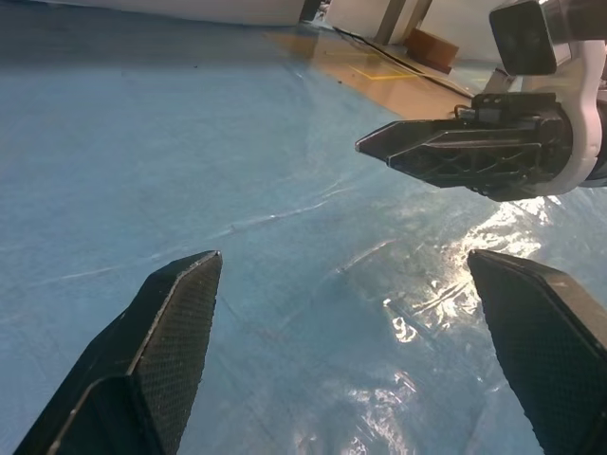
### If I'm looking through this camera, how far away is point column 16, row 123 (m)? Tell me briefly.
0.265 m.

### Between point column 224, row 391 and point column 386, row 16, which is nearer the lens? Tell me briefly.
That would be point column 224, row 391.

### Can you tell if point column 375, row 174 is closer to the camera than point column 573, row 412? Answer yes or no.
no

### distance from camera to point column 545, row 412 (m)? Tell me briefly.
Around 0.072 m.

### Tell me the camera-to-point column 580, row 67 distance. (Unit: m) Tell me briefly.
I'd say 0.196 m.

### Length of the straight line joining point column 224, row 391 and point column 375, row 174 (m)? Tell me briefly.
Looks like 0.267 m.

